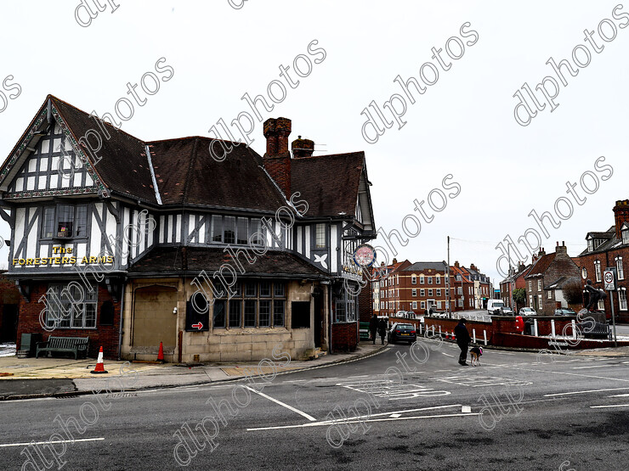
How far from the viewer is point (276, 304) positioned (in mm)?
20909

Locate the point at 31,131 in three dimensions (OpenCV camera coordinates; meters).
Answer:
(-11.87, -4.34, 19.75)

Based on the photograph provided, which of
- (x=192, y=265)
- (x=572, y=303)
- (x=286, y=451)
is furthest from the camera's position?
(x=572, y=303)

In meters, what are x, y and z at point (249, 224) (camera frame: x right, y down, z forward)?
(-3.09, -0.52, 22.22)

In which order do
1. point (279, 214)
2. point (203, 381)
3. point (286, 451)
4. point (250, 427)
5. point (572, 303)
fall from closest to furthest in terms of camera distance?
point (286, 451) → point (250, 427) → point (203, 381) → point (279, 214) → point (572, 303)

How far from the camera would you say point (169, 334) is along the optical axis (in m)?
19.3

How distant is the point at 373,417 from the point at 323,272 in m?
14.2

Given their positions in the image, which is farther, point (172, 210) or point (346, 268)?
point (346, 268)

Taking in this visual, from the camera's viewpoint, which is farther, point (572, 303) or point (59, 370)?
point (572, 303)

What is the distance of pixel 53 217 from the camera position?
65.5 feet

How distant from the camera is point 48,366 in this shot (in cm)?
1729

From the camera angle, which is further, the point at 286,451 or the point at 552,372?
the point at 552,372

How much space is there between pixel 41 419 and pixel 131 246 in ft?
37.3

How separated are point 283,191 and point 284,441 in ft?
62.2

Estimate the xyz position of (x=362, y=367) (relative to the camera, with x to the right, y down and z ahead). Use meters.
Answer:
(1.88, 5.20, 18.27)

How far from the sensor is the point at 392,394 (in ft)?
37.0

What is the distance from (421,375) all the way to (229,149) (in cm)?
1639

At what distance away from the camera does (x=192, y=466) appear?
19.8 feet

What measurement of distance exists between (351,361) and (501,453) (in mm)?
15040

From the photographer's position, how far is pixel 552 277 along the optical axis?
63.7 metres

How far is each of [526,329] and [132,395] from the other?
23319 millimetres

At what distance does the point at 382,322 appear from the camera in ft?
108

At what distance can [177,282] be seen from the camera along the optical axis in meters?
19.2
